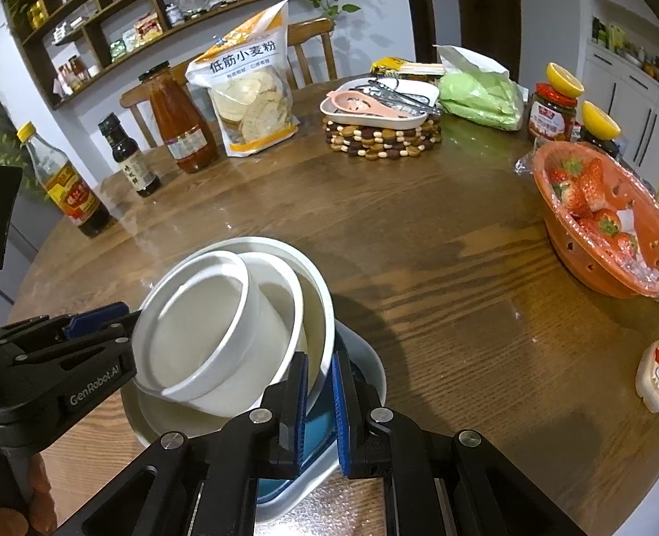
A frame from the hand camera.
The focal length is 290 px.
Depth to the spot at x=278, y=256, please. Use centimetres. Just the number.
17.4
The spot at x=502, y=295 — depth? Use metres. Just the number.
0.188
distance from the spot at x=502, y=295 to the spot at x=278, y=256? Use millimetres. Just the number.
163
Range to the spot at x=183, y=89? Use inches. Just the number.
12.0
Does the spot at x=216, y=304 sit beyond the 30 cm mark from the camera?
no
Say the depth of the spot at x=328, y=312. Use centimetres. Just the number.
12.7
